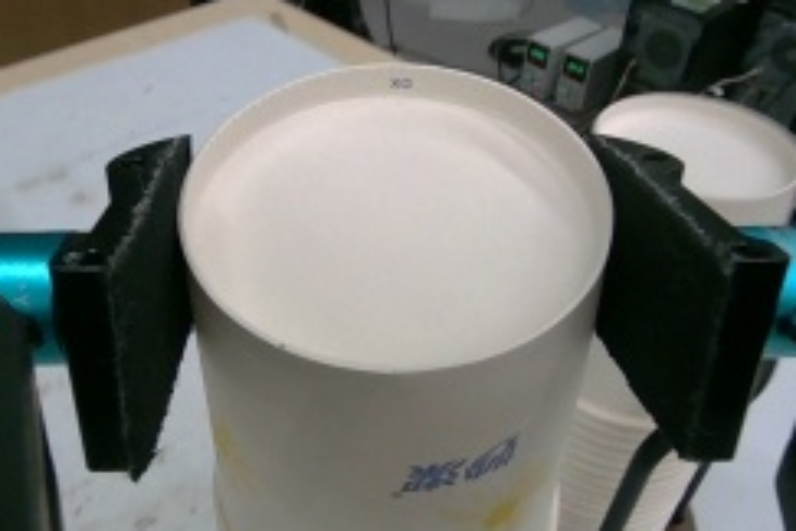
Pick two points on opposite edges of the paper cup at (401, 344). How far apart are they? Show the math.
Physical size ≈ 5.0 cm
Opposite edges: (201, 344), (587, 344)
Apparent size = 587 - 201 = 386 px
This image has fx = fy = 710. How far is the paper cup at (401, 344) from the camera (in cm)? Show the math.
Depth = focal length × physical size / apparent size = 710 × 5.0 / 386 = 9.2 cm
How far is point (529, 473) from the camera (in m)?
0.10
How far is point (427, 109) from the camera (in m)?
0.11
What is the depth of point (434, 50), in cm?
218.6
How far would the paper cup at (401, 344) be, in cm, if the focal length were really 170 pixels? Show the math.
Depth = focal length × physical size / apparent size = 170 × 5.0 / 386 = 2.2 cm
